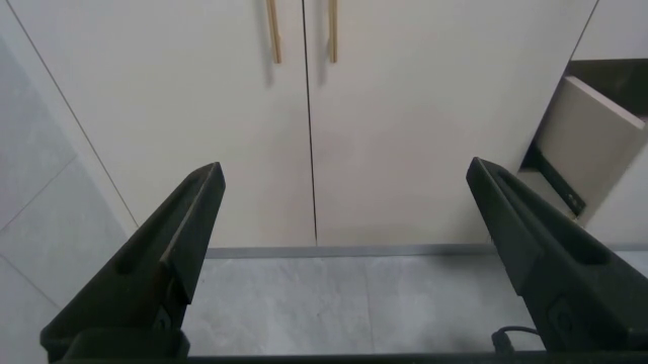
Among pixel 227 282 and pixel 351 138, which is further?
pixel 227 282

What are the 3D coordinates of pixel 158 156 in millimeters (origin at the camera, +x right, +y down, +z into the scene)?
(-296, -61, 599)

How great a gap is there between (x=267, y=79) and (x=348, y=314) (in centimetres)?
53.7

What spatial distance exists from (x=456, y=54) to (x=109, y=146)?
23.56 inches

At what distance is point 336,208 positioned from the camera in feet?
2.27

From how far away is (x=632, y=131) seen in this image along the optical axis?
0.41 meters

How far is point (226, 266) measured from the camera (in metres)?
0.85

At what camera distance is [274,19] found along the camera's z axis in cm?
42.2

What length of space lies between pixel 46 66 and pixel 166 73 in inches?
7.13

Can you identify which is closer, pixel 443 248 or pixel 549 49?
pixel 549 49

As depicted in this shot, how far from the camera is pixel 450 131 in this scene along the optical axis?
1.866 ft

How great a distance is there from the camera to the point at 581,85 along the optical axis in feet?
1.62

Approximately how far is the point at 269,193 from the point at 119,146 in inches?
11.07

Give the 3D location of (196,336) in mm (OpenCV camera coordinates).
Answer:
(-272, 323, 722)

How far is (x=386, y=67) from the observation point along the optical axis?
49.3cm

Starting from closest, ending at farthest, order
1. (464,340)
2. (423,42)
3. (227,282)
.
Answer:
1. (423,42)
2. (464,340)
3. (227,282)

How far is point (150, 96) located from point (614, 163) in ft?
2.22

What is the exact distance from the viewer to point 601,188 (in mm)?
448

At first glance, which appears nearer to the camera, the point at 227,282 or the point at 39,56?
the point at 39,56

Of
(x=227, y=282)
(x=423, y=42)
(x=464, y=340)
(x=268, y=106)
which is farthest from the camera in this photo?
(x=227, y=282)

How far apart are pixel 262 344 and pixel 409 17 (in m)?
0.67

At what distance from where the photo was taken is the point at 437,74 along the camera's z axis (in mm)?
501

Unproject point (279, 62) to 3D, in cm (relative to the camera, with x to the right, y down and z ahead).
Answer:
(-5.8, -18.2, 46.8)
